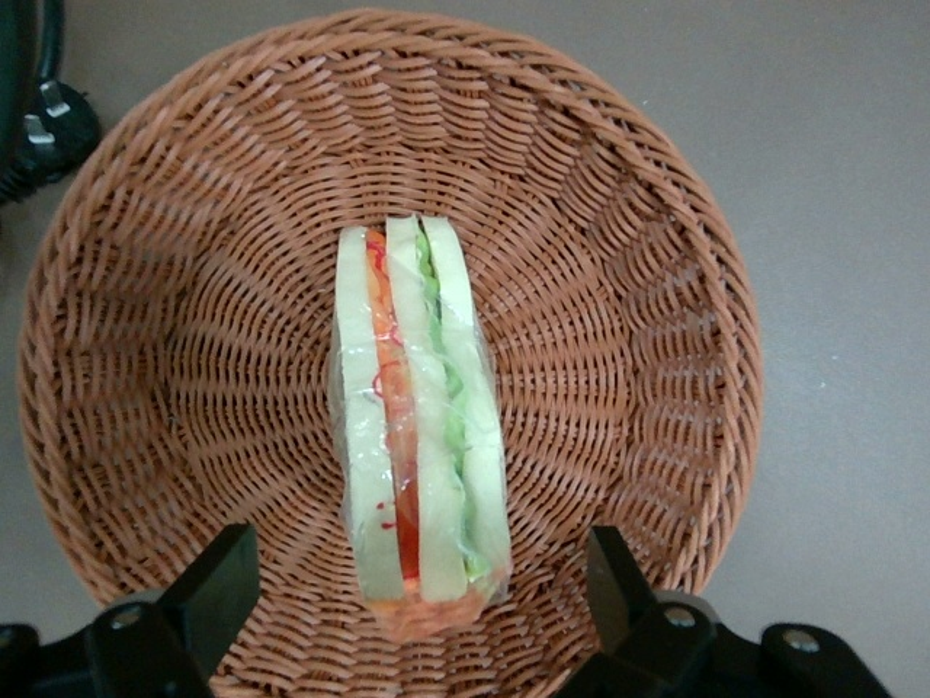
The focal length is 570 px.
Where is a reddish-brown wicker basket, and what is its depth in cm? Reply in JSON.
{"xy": [640, 291], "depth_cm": 24.2}
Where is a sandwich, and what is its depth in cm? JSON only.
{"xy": [419, 436], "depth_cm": 17.1}
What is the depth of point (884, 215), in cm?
26.3
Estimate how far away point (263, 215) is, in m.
0.25
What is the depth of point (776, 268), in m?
0.27
